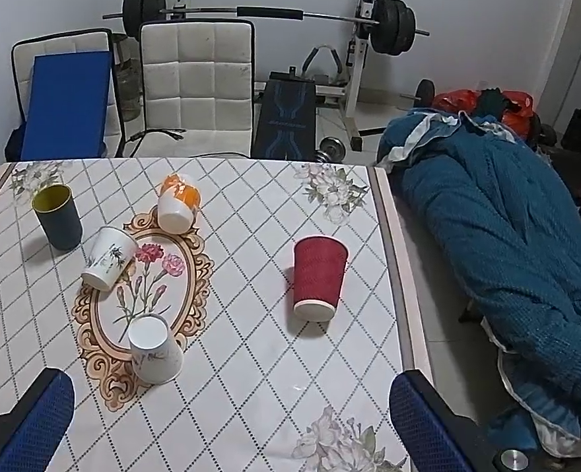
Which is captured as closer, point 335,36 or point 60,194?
point 60,194

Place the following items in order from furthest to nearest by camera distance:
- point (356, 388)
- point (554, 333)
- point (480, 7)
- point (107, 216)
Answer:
point (480, 7) > point (554, 333) > point (107, 216) > point (356, 388)

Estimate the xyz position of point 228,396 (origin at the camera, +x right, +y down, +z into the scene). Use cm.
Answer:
(-8.1, 22.1, 52.7)

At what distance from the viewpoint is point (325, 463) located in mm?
478

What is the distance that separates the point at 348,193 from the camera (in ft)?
2.791

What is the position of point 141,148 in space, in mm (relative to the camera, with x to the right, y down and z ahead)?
(-534, -327, 1392)

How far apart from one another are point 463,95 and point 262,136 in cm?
138.9

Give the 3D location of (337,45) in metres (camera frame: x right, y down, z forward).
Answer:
(0.322, -1.189, 2.350)

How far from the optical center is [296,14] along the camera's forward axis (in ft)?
6.284

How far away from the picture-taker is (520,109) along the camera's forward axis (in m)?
2.260

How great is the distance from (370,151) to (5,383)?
7.006 ft

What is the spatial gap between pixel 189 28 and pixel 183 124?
0.380 metres

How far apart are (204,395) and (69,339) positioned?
0.232 m

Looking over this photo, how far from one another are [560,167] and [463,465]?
10.322 feet

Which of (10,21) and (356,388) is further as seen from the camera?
(10,21)

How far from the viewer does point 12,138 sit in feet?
4.120

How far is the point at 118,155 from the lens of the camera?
1.396 metres

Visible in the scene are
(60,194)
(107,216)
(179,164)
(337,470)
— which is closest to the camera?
(337,470)

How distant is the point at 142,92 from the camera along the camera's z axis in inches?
54.34

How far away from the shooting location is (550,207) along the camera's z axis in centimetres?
146.1

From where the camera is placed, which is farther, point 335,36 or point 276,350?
point 335,36

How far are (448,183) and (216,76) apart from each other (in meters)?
1.018

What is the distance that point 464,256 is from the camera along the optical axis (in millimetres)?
1374
